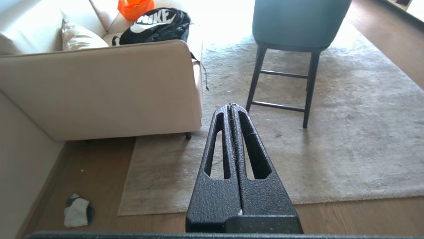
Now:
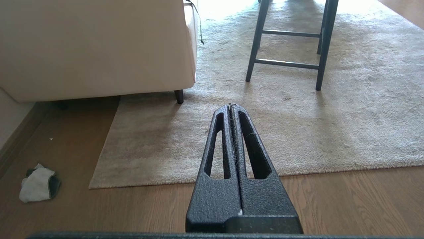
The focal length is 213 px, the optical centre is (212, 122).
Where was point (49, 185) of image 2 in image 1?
[87, 213]
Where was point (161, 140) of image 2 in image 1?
[174, 173]
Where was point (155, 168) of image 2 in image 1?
[170, 199]
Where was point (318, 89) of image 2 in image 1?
[304, 127]
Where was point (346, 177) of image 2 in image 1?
[322, 208]
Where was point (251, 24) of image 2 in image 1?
[249, 57]
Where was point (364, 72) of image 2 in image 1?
[344, 110]
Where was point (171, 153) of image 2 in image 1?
[182, 185]
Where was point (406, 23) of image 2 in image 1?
[385, 59]
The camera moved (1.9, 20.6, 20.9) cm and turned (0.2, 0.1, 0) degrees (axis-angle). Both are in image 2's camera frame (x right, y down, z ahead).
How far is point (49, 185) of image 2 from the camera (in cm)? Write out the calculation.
Same point in image 1: (87, 213)
Lens distortion: small
Corrected for the turn = (87, 213) rotated by (-0.2, -0.1, 0) degrees = (86, 214)
Parallax in x = 86 - 49 = 37 px
Pixels from centre = 86 - 212 = -126 px
Depth = (focal length * move right - pixels from centre * move ahead) / parallax = (213 * 1.9 - (-126) * 20.9) / 37 = (404.7 - (-2633.4)) / 37 = 3038.1 / 37 = 82.1 cm
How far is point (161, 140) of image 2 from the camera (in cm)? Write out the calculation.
Same point in image 1: (174, 173)
Lens distortion: small
Corrected for the turn = (174, 173) rotated by (-0.2, -0.1, 0) degrees = (174, 174)
Parallax in y = 174 - 140 = 34 px
Pixels from centre = 174 - 122 = 52 px
Depth = (focal length * move down - pixels from centre * move ahead) / parallax = (213 * 20.6 - 52 * 20.9) / 34 = (4387.8 - 1086.8) / 34 = 3301 / 34 = 97.1 cm
